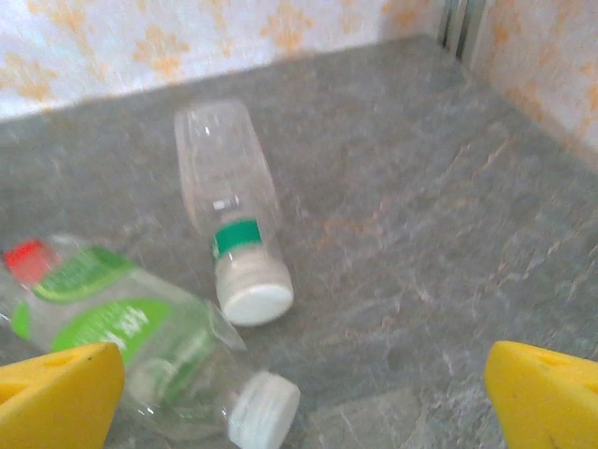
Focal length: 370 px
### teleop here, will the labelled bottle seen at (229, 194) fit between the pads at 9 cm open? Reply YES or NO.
YES.

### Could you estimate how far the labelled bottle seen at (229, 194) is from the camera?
22.2 cm.

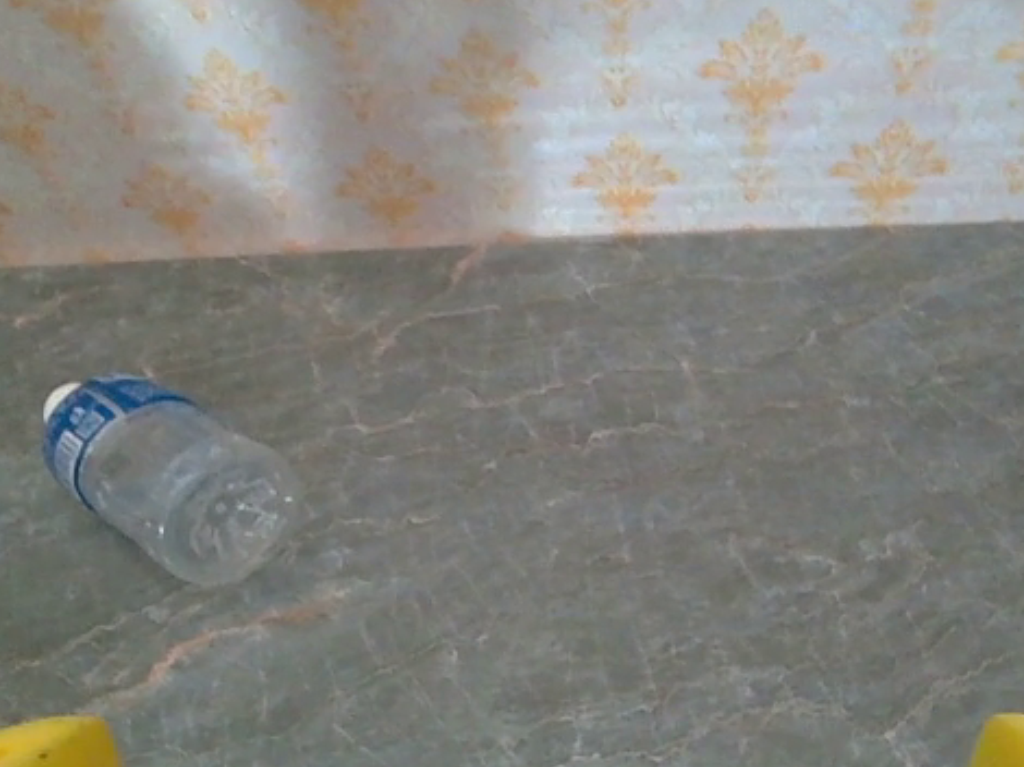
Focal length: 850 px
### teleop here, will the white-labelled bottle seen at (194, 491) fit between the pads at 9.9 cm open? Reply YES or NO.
YES.

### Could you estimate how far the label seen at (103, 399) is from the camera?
38.0 cm.

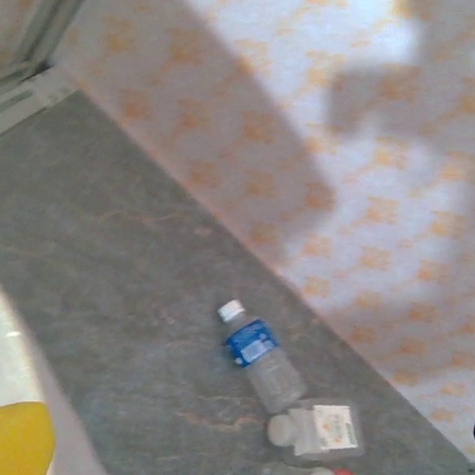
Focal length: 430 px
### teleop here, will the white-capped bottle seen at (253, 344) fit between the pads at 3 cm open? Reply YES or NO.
NO.

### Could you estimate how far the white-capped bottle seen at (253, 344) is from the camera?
58.3 cm.

